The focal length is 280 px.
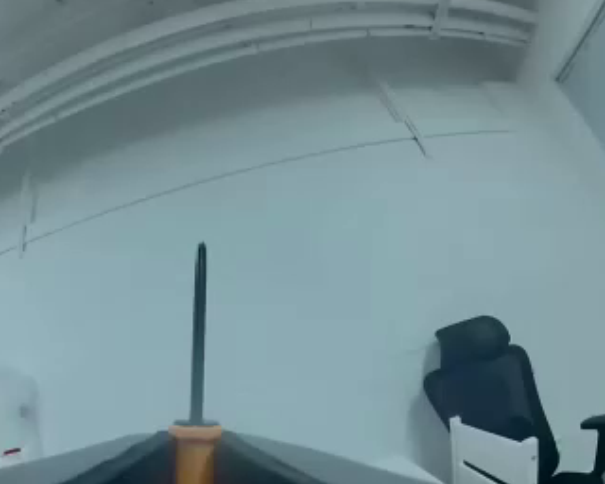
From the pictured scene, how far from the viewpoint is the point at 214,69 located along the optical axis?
1.962 metres

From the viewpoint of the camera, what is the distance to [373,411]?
1.099 m

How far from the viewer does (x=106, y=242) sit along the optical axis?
50.91 inches

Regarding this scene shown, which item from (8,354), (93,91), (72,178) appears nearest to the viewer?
(8,354)

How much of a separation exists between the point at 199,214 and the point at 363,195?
846 millimetres

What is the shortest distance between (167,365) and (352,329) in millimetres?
836

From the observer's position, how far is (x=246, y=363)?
112.3cm

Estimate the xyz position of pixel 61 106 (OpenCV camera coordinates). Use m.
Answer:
(-1.334, -0.895, 1.249)

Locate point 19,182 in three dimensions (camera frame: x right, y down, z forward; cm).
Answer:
(-200.7, -56.0, 143.8)

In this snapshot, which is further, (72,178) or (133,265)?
(72,178)

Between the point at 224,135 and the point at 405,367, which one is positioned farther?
the point at 224,135

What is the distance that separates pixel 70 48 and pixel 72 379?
211.5cm

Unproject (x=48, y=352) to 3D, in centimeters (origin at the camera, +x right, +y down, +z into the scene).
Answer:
(-128.2, 55.0, 99.5)

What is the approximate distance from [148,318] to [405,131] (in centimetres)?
178.0

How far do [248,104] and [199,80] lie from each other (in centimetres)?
49.2

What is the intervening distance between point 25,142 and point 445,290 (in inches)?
121.65

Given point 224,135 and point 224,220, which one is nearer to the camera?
point 224,220

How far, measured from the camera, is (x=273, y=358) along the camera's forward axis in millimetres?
1146

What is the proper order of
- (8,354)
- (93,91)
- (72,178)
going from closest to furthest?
(8,354), (93,91), (72,178)

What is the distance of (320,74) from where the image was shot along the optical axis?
77.20 inches

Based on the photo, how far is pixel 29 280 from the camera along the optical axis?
1143mm

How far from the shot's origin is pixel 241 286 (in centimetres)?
126.6

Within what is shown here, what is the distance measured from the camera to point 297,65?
200.0 cm
